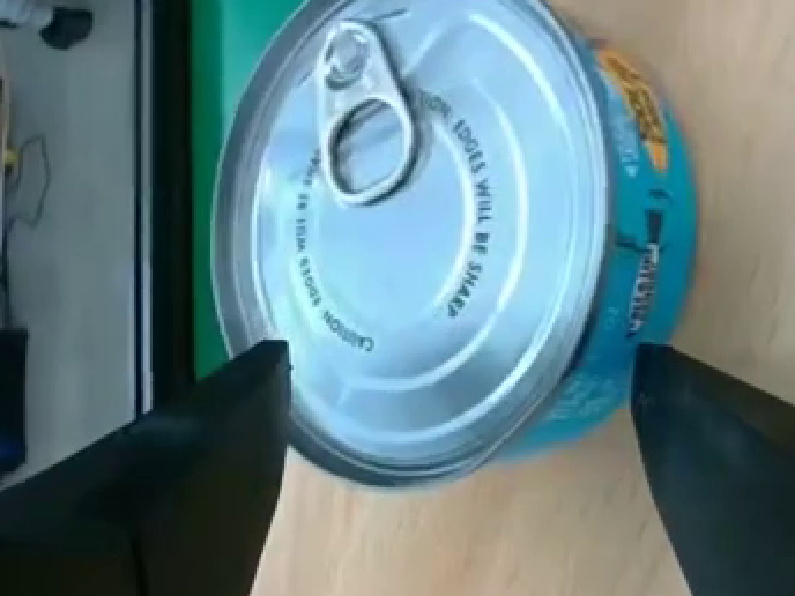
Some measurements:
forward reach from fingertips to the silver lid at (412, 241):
0.9 cm.
